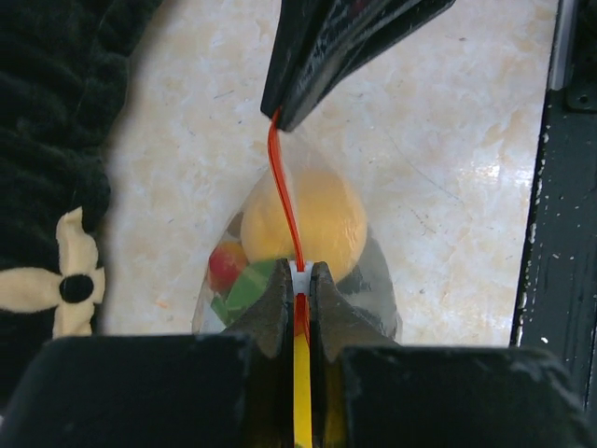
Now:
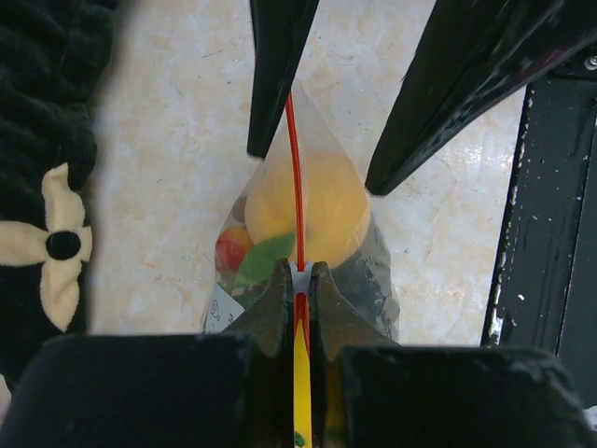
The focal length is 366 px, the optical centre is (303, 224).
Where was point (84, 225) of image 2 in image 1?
[97, 267]
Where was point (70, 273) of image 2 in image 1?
[83, 315]
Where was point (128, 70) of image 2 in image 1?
[141, 112]
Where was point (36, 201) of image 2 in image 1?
[51, 246]
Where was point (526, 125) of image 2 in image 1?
[543, 161]
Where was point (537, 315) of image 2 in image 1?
[563, 359]
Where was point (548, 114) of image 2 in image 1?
[565, 149]
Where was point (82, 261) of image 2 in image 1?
[95, 304]
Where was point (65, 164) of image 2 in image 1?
[80, 208]
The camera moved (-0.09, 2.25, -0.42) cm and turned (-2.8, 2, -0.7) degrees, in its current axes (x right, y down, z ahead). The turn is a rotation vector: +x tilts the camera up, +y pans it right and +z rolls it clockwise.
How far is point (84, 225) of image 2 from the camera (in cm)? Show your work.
Same point in image 1: (97, 267)
Lens distortion: small
With the camera's turn undone = (97, 267) rotated by (2.8, -2, 0.7) degrees = (80, 247)
Disparity in y = 247 − 225 = 22 px
Pixels from centre = 247 − 224 = 23 px
Depth = (focal length × move down − pixels from centre × move ahead) ÷ disparity = (366 × 2.25 − 23 × (-0.42)) ÷ 22 = (823.5 − (-9.66)) ÷ 22 = 833.16 ÷ 22 = 37.9 cm
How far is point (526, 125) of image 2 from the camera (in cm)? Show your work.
Same point in image 1: (543, 161)
Lens distortion: small
With the camera's turn undone = (543, 161) rotated by (2.8, -2, 0.7) degrees = (528, 147)
Disparity in y = 147 − 125 = 22 px
Pixels from centre = 147 − 224 = -77 px
Depth = (focal length × move down − pixels from centre × move ahead) ÷ disparity = (366 × 2.25 − (-77) × (-0.42)) ÷ 22 = (823.5 − 32.34) ÷ 22 = 791.16 ÷ 22 = 36.0 cm
